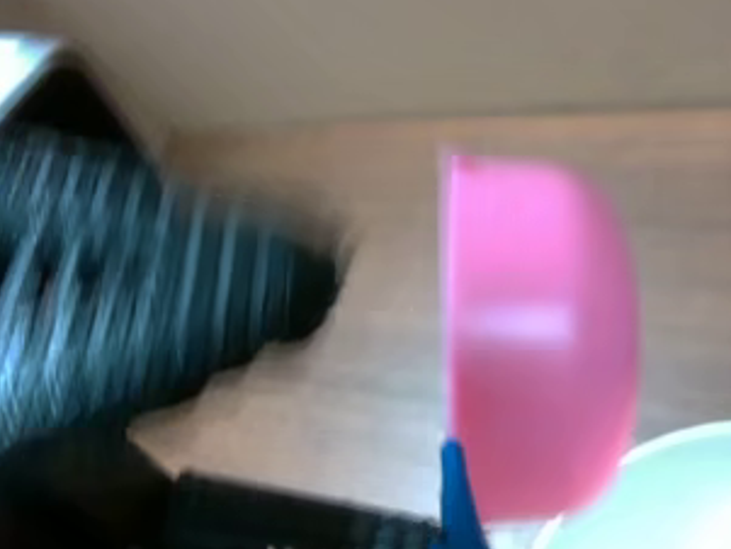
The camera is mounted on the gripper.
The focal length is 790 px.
What distance separates the point at (115, 312) from the camera? I need it in cm.
Answer: It's 8.3 cm away.
What distance separates the point at (1, 460) from the camera? I need it in cm.
Answer: It's 7.8 cm away.
What distance separates the point at (683, 380) from the camera? I need it in cm.
Answer: It's 40.8 cm away.
What distance separates the point at (605, 49) from the camera? I need it in cm.
Answer: It's 50.7 cm away.
What distance separates the point at (319, 283) from the camera? I need it in cm.
Answer: It's 8.3 cm away.
What distance separates the point at (533, 144) from the camera? I need it in cm.
Answer: It's 58.5 cm away.
In three-dimensional space, how far apart are the point at (605, 49) and the point at (319, 283)? I need it in cm.
Answer: About 47.8 cm, straight-line.
Estimate depth: the point at (535, 108). I need it in cm.
Answer: Its depth is about 59.6 cm.
